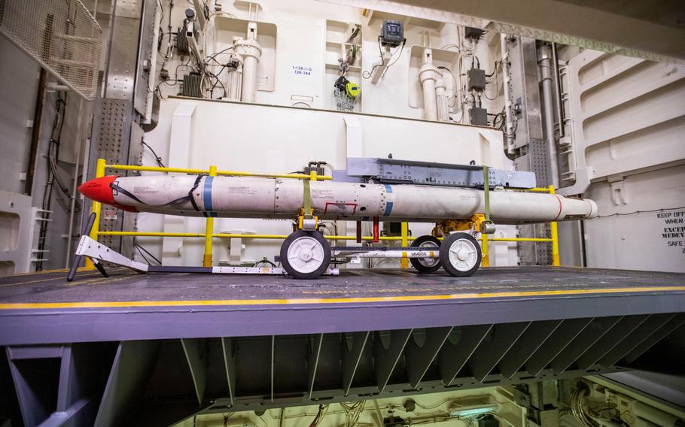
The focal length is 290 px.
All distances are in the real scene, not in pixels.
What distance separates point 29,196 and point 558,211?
622 centimetres

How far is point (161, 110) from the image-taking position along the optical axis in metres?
4.41

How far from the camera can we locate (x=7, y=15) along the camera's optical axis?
239cm

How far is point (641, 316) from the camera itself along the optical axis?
205cm

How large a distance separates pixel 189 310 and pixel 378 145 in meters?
4.17

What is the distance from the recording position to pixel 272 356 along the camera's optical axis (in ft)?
5.40

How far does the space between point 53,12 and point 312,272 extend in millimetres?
3576

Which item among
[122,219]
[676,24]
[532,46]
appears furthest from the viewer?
[532,46]

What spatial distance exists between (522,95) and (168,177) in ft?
20.0

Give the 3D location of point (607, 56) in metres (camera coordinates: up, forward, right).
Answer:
(2.54, 4.60, 4.26)

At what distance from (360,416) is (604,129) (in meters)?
5.74

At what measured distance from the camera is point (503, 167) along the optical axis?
221 inches

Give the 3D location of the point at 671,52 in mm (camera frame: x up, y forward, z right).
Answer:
(835, 1484, 1712)

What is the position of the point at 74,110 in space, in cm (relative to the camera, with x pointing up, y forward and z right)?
(161, 448, -419)

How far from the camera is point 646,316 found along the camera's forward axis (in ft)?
6.73

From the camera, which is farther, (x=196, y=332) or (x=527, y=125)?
(x=527, y=125)

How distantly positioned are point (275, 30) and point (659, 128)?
21.4 ft

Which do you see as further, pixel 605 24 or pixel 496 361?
pixel 496 361

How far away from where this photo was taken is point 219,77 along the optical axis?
5.60 metres

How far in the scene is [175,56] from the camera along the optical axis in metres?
5.30

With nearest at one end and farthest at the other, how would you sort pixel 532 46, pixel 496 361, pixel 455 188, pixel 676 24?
pixel 676 24, pixel 496 361, pixel 455 188, pixel 532 46

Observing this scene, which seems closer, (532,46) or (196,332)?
(196,332)

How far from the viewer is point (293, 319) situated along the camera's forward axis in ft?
4.52
